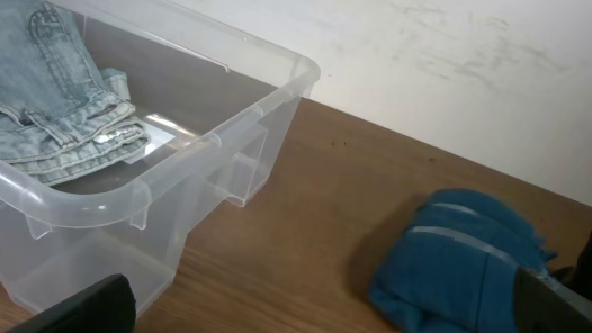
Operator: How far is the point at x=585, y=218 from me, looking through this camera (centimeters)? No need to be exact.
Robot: Depth: 55 centimetres.
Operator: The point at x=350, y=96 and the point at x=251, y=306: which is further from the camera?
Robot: The point at x=350, y=96 is further away.
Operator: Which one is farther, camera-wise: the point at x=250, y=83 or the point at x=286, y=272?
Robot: The more distant is the point at x=250, y=83.
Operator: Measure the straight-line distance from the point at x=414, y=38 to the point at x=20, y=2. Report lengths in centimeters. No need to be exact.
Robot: My estimate is 49 centimetres.
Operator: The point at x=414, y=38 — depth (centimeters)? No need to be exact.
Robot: That's 55 centimetres.
